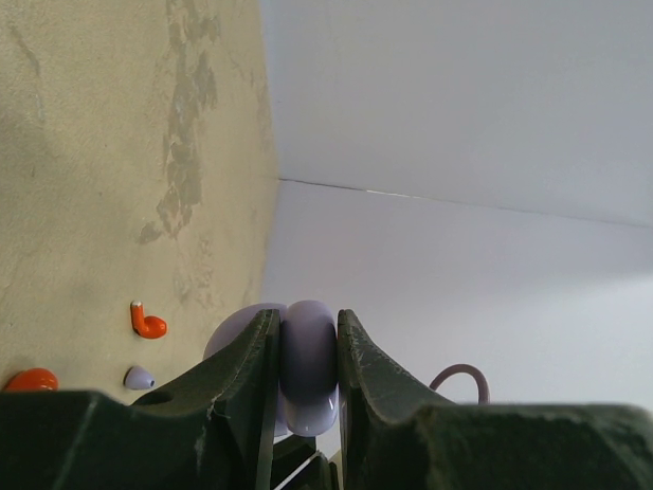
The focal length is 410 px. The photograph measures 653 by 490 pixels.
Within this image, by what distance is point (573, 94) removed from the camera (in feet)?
1.95

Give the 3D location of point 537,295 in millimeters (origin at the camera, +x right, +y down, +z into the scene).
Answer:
(463, 112, 894)

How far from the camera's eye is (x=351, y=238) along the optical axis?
90.3 cm

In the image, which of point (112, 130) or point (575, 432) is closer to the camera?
point (575, 432)

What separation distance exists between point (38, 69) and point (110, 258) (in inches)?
3.82

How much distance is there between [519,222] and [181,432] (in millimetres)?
1013

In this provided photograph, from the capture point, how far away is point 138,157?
0.753 feet

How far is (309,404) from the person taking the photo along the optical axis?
0.13 metres

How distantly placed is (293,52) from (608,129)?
0.51 metres

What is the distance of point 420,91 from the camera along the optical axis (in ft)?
2.04

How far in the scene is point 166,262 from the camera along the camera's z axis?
11.54 inches

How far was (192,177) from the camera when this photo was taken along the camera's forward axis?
32.5 centimetres

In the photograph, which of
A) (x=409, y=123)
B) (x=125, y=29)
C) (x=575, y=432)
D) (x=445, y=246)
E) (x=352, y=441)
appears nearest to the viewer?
(x=575, y=432)

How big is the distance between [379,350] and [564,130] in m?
0.71

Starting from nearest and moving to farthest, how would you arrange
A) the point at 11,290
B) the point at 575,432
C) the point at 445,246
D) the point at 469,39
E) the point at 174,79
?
the point at 575,432
the point at 11,290
the point at 174,79
the point at 469,39
the point at 445,246

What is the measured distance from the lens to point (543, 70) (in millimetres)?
556

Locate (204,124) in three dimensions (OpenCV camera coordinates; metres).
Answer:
(-0.100, -0.099, 0.339)

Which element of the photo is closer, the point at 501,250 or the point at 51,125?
the point at 51,125

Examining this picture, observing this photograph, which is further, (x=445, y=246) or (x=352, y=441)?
(x=445, y=246)

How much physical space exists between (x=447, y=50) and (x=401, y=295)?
48.9cm

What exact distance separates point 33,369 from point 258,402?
11.4 centimetres

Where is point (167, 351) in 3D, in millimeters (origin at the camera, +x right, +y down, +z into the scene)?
(-124, 83, 319)

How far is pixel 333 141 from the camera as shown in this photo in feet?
2.54
